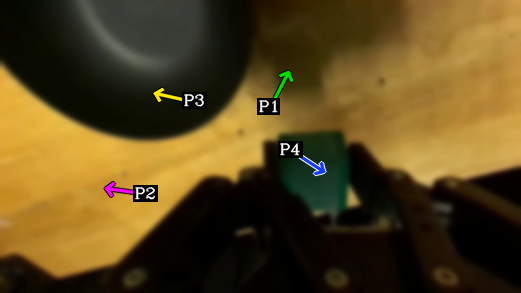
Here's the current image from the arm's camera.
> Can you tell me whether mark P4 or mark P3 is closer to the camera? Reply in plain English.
Closer: mark P4
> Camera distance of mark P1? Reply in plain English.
Roughly 10.2 in.
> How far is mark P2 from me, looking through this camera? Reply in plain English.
14.3 in.
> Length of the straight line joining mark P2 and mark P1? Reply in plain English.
Straight line: 10.3 in.
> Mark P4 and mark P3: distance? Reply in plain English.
The distance is about 6.8 in.
